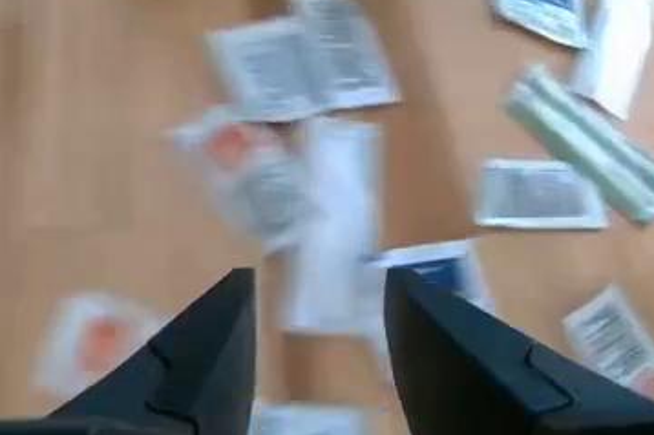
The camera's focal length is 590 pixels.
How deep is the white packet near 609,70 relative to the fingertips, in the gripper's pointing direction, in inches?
7.9
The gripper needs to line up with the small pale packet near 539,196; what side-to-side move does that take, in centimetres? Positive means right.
10.7
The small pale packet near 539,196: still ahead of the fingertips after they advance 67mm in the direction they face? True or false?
True.
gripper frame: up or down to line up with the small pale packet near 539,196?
down
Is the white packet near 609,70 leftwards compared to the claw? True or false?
False.
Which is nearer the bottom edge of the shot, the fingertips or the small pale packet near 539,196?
The fingertips.
